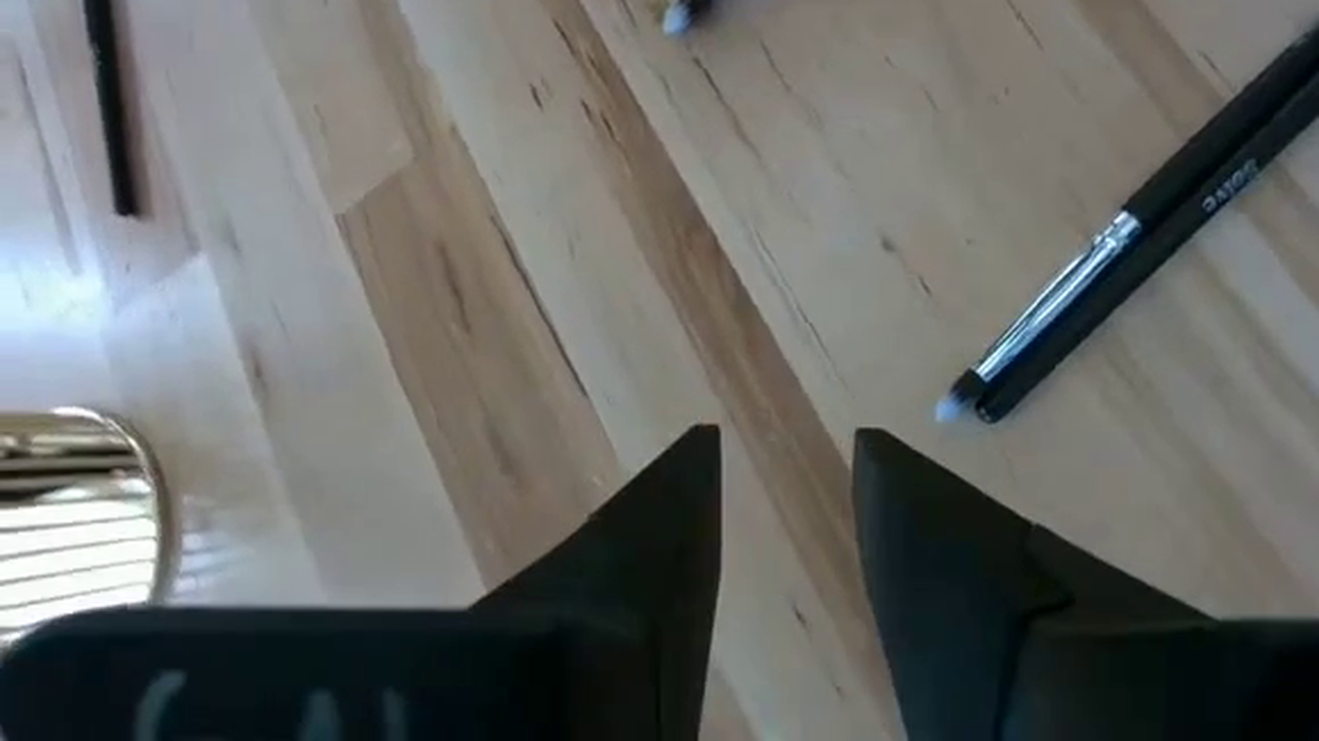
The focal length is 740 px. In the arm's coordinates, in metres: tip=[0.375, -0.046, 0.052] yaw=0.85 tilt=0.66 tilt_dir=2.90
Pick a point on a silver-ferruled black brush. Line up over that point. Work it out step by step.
Silver-ferruled black brush: at (1204, 194)
Going straight down, the gripper lands at: (856, 477)
Gap right in the picture ≈ 0.067 m
Gap up in the picture ≈ 0.050 m
Picture right, in the arm's axes = (cos(yaw), sin(yaw)) = (cos(0.85), sin(0.85)) = (0.660, 0.751)
Picture up, in the arm's axes = (-sin(yaw), cos(yaw)) = (-0.751, 0.660)
Move = gap right × picture right + gap up × picture up = 0.067 × (0.660, 0.751) + 0.050 × (-0.751, 0.660) = (0.007, 0.083) m
New position = tip + move = (0.375, -0.046) + (0.007, 0.083) = (0.382, 0.037) m
Length of the move = √(0.007² + 0.083²) = 0.083 m
Lined up before the move (within 0.02 m)? 0.083 ≥ 0.02, so no
